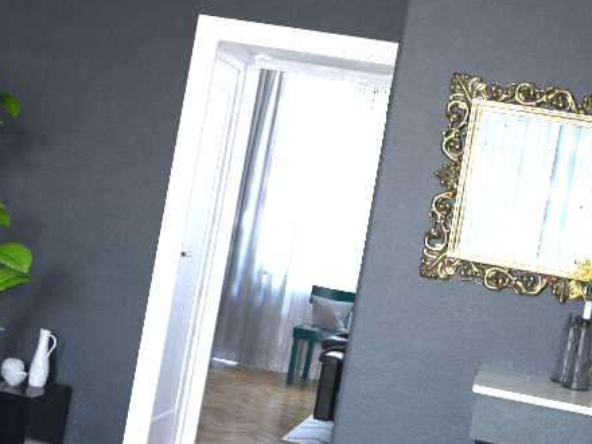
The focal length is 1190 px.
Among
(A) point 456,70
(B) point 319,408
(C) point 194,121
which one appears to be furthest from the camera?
(B) point 319,408

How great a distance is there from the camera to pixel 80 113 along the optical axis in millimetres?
5941

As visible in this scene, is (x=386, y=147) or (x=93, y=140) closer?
(x=386, y=147)

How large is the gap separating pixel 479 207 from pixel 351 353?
2.38 ft

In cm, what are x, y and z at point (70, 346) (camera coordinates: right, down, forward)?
(-111, 61, 593)

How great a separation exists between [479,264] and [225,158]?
100.0 inches

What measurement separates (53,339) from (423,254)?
228 cm

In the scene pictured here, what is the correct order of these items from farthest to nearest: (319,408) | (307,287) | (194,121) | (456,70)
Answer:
(307,287), (319,408), (194,121), (456,70)

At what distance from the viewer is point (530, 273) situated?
14.4ft

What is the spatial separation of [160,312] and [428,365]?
1769mm

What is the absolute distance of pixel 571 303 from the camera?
4.36m

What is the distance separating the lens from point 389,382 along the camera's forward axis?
14.7ft

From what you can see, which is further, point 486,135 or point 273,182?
point 273,182

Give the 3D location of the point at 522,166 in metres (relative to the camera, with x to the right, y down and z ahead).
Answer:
(0.84, -0.21, 4.39)

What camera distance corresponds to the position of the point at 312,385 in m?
9.92

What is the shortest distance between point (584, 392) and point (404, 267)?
80 cm

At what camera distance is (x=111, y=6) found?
592 centimetres

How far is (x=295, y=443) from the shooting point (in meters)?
7.39

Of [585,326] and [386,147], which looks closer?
[585,326]

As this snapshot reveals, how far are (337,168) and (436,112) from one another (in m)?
5.81

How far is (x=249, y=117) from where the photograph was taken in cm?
674

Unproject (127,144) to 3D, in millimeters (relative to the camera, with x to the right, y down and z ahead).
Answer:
(-833, -383, 5890)

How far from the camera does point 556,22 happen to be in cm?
439
